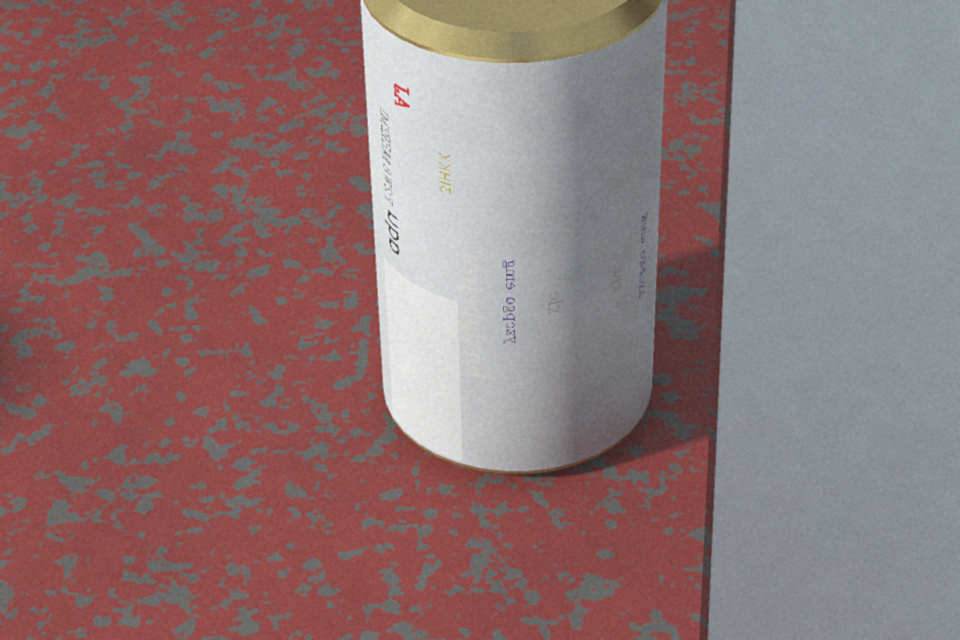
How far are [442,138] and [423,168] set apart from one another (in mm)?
11

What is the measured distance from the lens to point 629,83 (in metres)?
0.467

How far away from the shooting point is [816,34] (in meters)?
2.141

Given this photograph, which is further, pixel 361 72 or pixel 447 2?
pixel 361 72

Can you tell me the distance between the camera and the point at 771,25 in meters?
2.156

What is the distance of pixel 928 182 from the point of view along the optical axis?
1943 mm

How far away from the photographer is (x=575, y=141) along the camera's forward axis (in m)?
0.467

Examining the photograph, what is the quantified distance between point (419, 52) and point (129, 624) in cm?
14.3

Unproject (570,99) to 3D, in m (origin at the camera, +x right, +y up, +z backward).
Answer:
(0.019, 0.046, -0.460)

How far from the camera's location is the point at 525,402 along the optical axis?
1.667 ft

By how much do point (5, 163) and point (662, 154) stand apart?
188 mm

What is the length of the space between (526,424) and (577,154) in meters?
0.074

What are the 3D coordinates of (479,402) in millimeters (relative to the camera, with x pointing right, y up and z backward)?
(0, -19, -510)

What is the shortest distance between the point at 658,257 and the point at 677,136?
0.059 metres

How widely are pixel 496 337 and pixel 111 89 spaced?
216mm

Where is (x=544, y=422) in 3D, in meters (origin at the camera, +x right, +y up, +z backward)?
(0.015, -0.024, -0.513)

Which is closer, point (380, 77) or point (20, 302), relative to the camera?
point (380, 77)

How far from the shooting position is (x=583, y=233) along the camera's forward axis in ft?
1.583

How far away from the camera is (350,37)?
0.686 metres

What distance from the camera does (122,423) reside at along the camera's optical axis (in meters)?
0.545

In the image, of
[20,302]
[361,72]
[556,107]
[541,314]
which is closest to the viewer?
[556,107]

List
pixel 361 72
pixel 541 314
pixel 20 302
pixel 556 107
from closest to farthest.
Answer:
pixel 556 107
pixel 541 314
pixel 20 302
pixel 361 72
